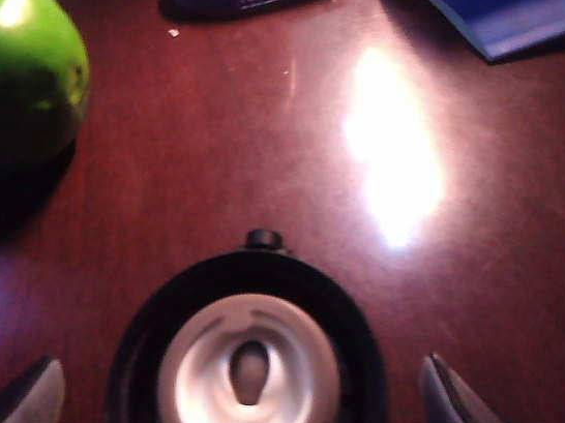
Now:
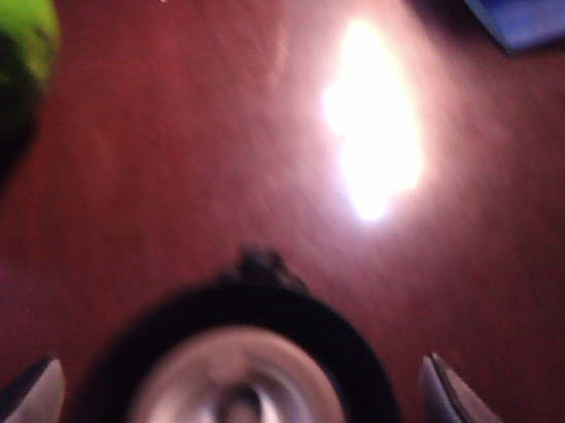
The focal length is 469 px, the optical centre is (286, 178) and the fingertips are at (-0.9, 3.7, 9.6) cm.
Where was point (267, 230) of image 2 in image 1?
[274, 226]
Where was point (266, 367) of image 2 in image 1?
[273, 323]
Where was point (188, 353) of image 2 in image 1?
[208, 314]
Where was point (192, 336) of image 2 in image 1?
[211, 303]
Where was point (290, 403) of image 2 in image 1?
[292, 354]
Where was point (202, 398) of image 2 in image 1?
[220, 350]
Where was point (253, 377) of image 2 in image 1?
[262, 332]
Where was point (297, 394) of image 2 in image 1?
[298, 345]
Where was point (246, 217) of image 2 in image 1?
[256, 217]
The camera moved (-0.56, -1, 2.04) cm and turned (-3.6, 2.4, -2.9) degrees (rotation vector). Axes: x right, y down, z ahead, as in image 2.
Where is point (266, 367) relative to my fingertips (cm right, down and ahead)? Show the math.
In image 1: (273, 323)
Lens distortion: small
With the camera's turn undone = (273, 323) rotated by (3.6, -2.4, 2.9) degrees = (247, 290)
Parallax in y = 290 - 367 = -77 px
Pixels from centre = 290 - 178 = 112 px
Depth = (focal length * move down - pixels from centre * move ahead) / parallax = (469 * (-1) - 112 * 2.04) / (-77) = (-469 - 228.48) / (-77) = -697.48 / (-77) = 9.1 cm
Right of the camera = (x - centre x) * depth / focal length = (266 - 286) * 9.1 / 469 = -0.4 cm
Down from the camera = (y - centre y) * depth / focal length = (367 - 178) * 9.1 / 469 = 3.7 cm
From the fingertips = (right, down, depth) - fingertips = (-0.4, 3.7, 9.1) - (-0.9, 3.7, 9.6) = (0.5, 0.0, -0.5) cm
Between the fingers? yes
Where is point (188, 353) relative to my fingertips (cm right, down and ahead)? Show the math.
In image 1: (208, 314)
Lens distortion: small
With the camera's turn undone = (208, 314) rotated by (3.6, -2.4, 2.9) degrees = (183, 279)
Parallax in y = 279 - 353 = -74 px
Pixels from centre = 279 - 178 = 101 px
Depth = (focal length * move down - pixels from centre * move ahead) / parallax = (469 * (-1) - 101 * 2.04) / (-74) = (-469 - 206.04) / (-74) = -675.04 / (-74) = 9.1 cm
Right of the camera = (x - centre x) * depth / focal length = (188 - 286) * 9.1 / 469 = -1.9 cm
Down from the camera = (y - centre y) * depth / focal length = (353 - 178) * 9.1 / 469 = 3.4 cm
From the fingertips = (right, down, depth) - fingertips = (-1.9, 3.4, 9.1) - (-0.9, 3.7, 9.6) = (-1.0, -0.3, -0.5) cm
Between the fingers? yes
